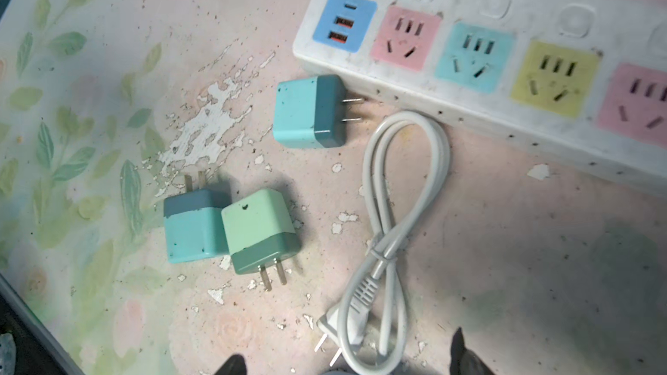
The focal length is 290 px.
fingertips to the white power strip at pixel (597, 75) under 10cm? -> no
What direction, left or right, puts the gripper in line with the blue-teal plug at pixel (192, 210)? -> left
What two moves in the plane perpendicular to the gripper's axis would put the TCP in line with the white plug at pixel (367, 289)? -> right by 1.3cm / down by 3.9cm
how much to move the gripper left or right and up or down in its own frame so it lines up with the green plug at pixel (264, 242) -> left by 5.4cm / down by 2.1cm
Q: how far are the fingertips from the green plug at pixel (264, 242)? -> 11.1cm
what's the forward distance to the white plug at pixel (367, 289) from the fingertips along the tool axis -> 7.5cm
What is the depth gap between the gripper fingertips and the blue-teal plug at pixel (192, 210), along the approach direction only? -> 11.8cm
